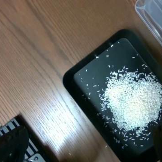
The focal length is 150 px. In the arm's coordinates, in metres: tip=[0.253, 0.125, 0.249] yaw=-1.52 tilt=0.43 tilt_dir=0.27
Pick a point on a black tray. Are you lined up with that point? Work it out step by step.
Black tray: pixel (79, 76)
Where the gripper would land: (99, 90)
Gap right in the image ≈ -0.047 m
Gap up in the image ≈ 0.033 m
Image right, in the arm's axes = (cos(yaw), sin(yaw)) = (cos(-1.52), sin(-1.52)) = (0.051, -0.999)
Image up, in the arm's axes = (-sin(yaw), cos(yaw)) = (0.999, 0.051)
Move = gap right × image right + gap up × image up = -0.047 × (0.051, -0.999) + 0.033 × (0.999, 0.051) = (0.031, 0.049) m
Target = tip + move = (0.253, 0.125) + (0.031, 0.049) = (0.284, 0.174) m
Distance to move = √(0.031² + 0.049²) = 0.058 m
Lined up (within 0.02 m)? 0.058 ≥ 0.02, so no
